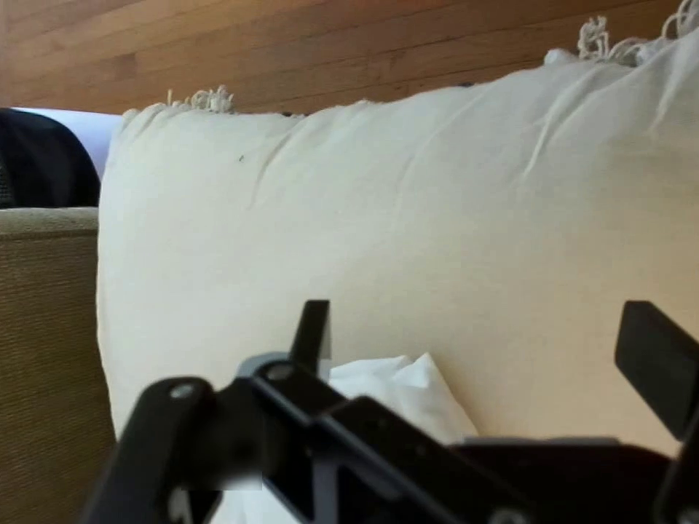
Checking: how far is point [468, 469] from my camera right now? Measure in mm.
77 millimeters

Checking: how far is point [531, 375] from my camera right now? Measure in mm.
215 millimeters

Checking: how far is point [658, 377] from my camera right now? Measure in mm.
134 millimeters

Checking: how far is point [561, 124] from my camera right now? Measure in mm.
214 millimeters

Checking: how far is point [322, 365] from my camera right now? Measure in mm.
133 millimeters

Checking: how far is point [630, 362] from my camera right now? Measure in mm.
150 millimeters

